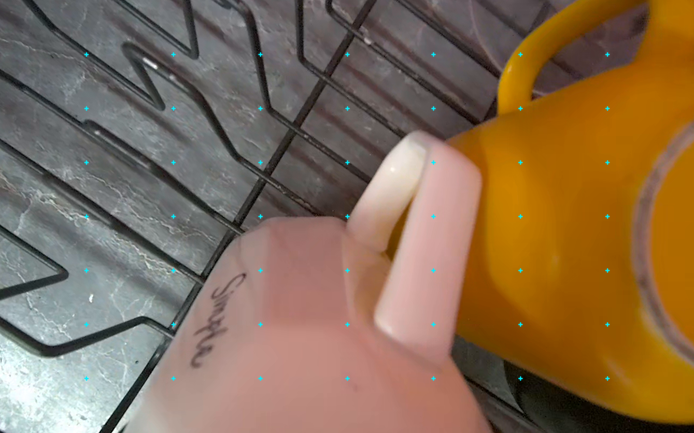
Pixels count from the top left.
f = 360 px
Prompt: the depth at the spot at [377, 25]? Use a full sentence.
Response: From the lens, the spot at [377, 25] is about 19.7 cm away.

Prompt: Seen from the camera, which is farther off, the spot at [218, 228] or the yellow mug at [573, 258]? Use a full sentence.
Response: Between the spot at [218, 228] and the yellow mug at [573, 258], the more distant from the lens is the spot at [218, 228].

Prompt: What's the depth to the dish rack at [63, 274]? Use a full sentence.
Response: Along the camera's viewing axis, the dish rack at [63, 274] is 15.7 cm out.

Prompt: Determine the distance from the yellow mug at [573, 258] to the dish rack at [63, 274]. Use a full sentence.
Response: A string stretched from the yellow mug at [573, 258] to the dish rack at [63, 274] would measure 19.9 cm.

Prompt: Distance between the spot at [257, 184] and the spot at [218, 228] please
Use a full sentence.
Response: From the spot at [257, 184] to the spot at [218, 228] it is 2.9 cm.

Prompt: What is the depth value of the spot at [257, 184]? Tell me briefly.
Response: The spot at [257, 184] is at a depth of 17.7 cm.

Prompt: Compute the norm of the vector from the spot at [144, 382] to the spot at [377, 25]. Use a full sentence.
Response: Going straight from the spot at [144, 382] to the spot at [377, 25] covers 20.8 cm.

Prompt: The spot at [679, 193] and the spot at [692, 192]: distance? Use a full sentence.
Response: The straight-line distance between the spot at [679, 193] and the spot at [692, 192] is 0.3 cm.

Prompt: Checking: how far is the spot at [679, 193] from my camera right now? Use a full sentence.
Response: Looking through the camera, the spot at [679, 193] is about 8.2 cm away.

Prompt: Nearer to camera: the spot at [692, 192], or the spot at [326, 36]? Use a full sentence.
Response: Of the two, the spot at [692, 192] and the spot at [326, 36], the one nearest the camera is the spot at [692, 192].

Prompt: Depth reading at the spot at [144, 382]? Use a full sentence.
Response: Relative to the camera, the spot at [144, 382] sits at a depth of 16.5 cm.

